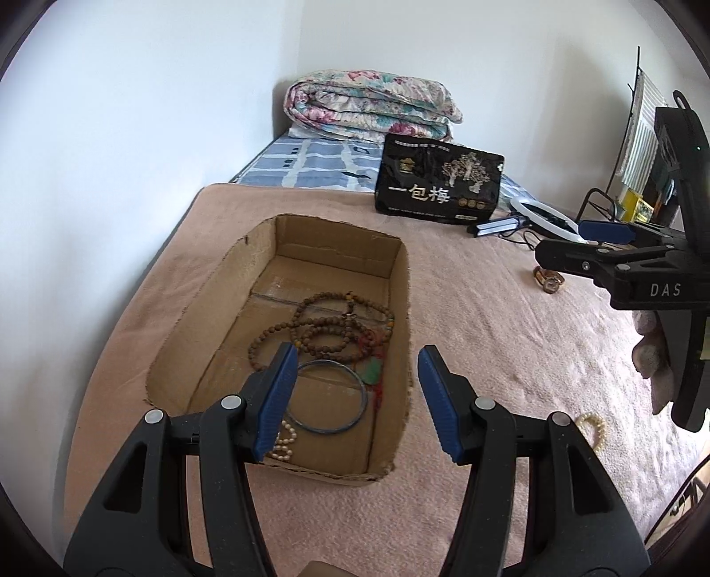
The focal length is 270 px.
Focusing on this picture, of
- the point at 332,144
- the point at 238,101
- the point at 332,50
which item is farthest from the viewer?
the point at 332,50

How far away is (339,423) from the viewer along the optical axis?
0.198 meters

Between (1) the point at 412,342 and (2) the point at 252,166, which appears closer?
(1) the point at 412,342

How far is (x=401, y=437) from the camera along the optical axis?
140 millimetres

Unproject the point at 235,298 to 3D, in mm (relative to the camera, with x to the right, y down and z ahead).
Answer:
(-124, 19, 264)

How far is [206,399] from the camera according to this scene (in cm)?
19.0

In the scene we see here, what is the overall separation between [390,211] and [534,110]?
169.8 centimetres

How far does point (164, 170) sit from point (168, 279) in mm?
184

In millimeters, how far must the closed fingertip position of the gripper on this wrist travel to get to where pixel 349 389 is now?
110

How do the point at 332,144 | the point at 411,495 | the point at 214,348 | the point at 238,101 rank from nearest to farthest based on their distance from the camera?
the point at 411,495 < the point at 214,348 < the point at 238,101 < the point at 332,144

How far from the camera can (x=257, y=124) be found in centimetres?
75.1

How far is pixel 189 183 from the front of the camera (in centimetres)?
41.8

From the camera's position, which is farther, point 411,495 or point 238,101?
point 238,101

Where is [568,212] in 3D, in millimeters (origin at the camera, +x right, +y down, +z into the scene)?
(1815, -574, 1762)

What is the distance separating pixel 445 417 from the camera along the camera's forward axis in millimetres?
70

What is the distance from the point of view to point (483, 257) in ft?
1.400

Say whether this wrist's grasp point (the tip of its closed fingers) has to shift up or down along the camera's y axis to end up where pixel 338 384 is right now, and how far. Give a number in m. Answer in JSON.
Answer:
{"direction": "down", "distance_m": 0.056}

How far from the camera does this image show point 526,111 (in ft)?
4.225

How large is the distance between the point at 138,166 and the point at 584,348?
0.676 m

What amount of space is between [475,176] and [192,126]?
0.539 meters

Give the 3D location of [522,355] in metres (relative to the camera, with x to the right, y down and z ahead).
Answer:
(0.197, 0.089, 0.272)

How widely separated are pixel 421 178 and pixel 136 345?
491 millimetres

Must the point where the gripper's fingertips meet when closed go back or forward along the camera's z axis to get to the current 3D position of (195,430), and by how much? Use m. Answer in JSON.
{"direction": "back", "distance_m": 0.066}

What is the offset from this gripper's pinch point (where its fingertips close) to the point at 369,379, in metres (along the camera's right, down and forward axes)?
(0.012, 0.055, 0.103)

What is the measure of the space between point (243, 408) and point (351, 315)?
21.0 centimetres

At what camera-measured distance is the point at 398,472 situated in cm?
17.4

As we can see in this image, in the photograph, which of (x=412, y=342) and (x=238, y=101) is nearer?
(x=412, y=342)
